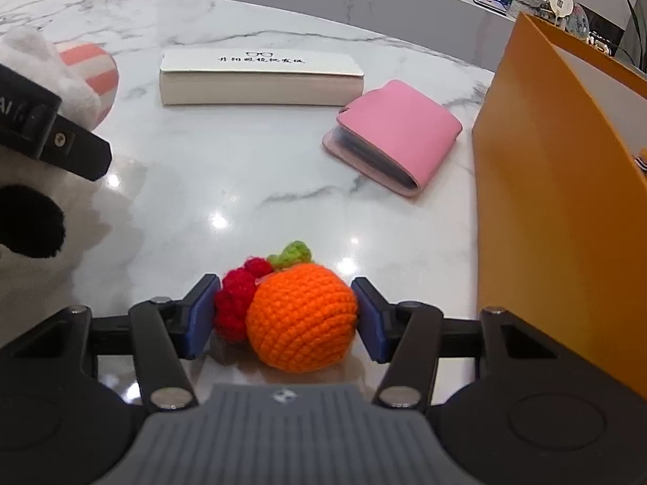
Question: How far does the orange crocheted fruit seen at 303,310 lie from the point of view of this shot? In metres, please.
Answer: I'd estimate 0.107 metres.

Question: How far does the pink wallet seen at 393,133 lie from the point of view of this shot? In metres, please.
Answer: I'd estimate 0.233 metres.

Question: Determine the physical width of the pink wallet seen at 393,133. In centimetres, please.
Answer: About 7.0 centimetres across.

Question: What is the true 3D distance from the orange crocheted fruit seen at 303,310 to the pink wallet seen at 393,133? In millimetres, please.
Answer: About 156 millimetres.

